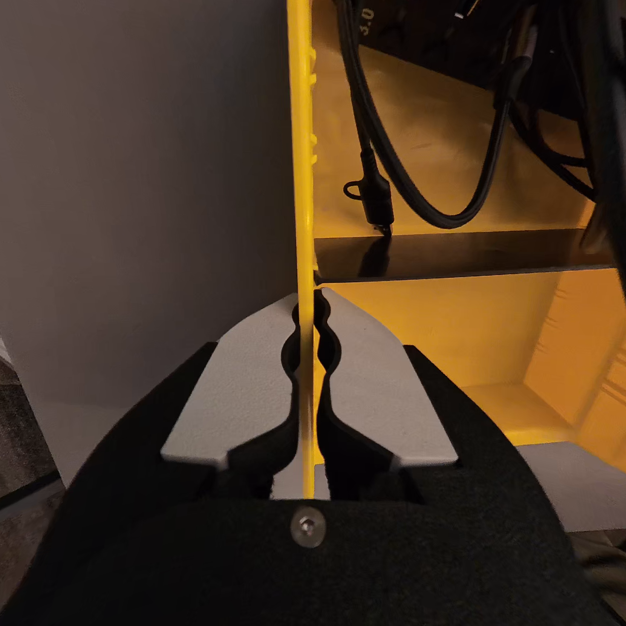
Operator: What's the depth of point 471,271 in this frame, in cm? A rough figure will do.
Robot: 14 cm.
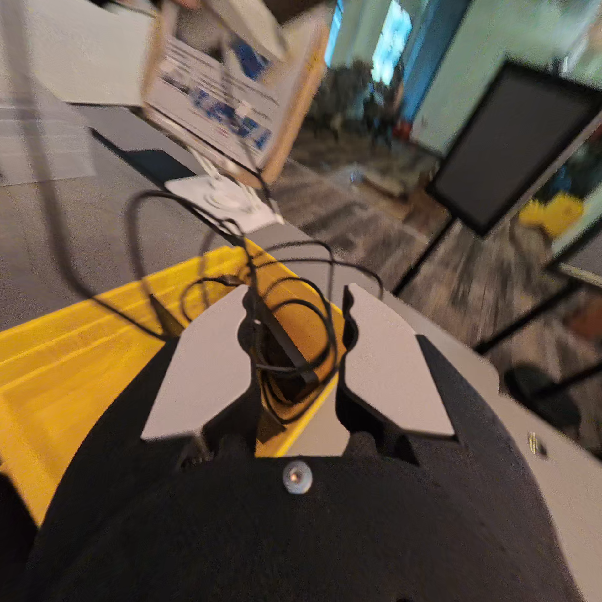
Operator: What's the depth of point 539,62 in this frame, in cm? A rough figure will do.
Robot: 415 cm.
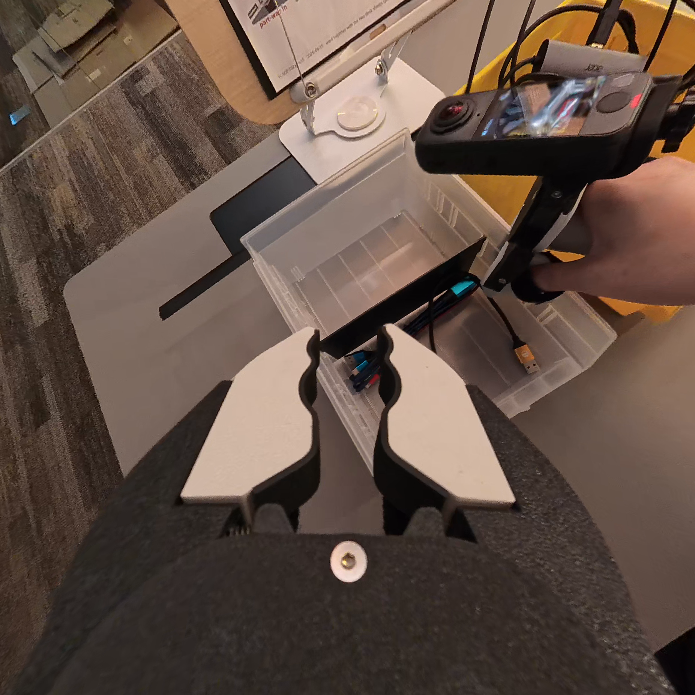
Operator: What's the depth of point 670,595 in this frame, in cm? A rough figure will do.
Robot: 25 cm.
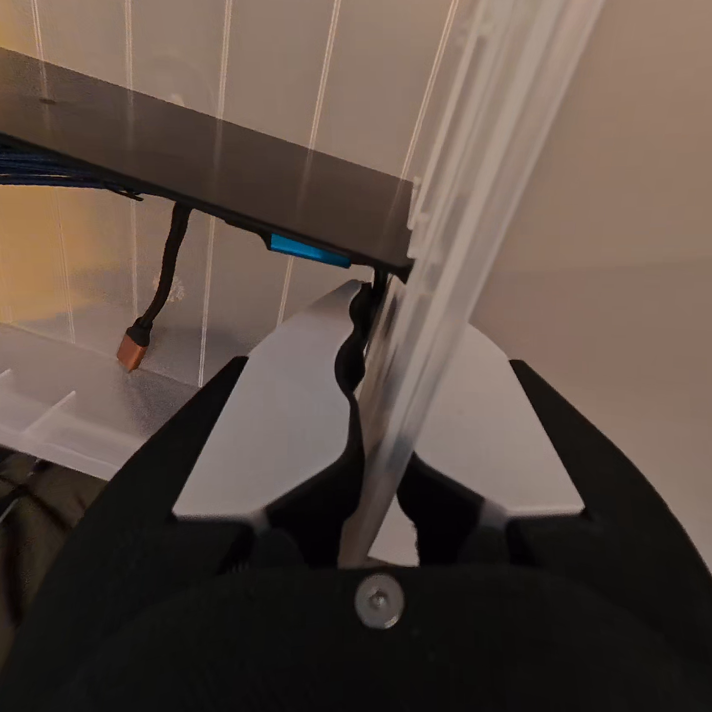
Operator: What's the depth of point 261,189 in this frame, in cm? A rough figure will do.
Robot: 11 cm.
